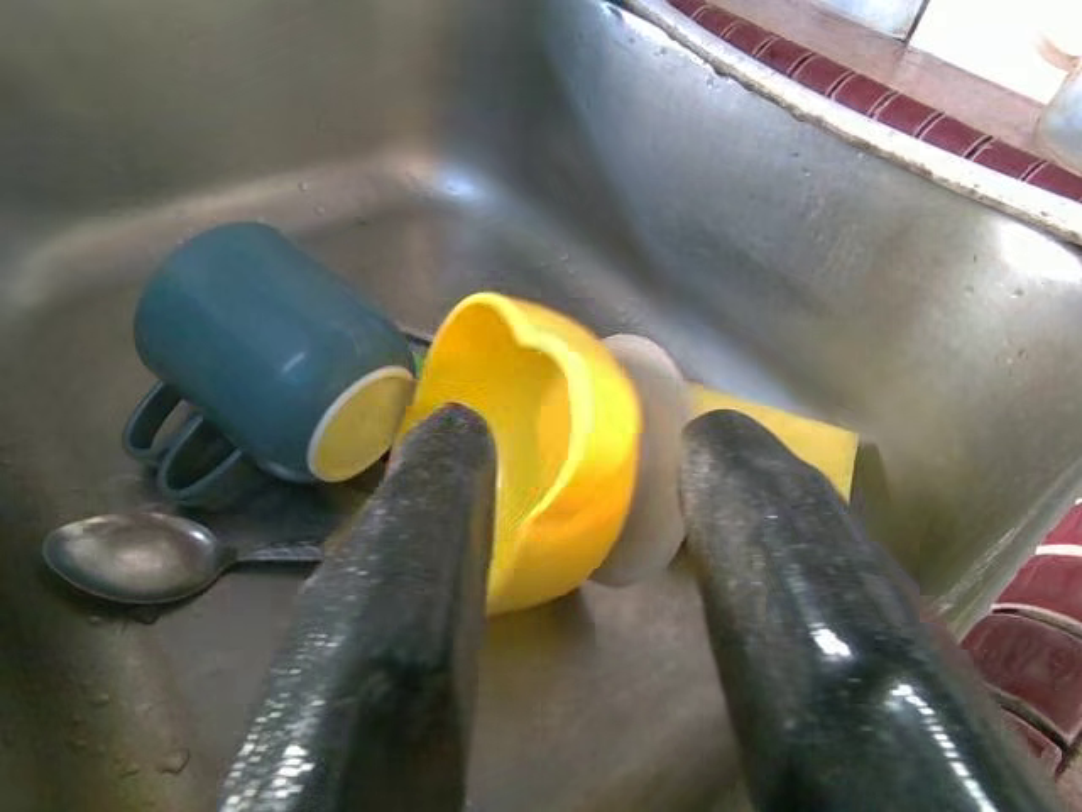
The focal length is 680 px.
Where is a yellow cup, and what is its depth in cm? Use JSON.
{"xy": [550, 506], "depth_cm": 19.3}
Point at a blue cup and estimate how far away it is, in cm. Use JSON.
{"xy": [291, 373], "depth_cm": 24.5}
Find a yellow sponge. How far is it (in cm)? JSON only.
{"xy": [824, 447], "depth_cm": 28.2}
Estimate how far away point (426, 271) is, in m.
0.398
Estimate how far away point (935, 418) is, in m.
0.249
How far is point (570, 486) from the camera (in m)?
0.191
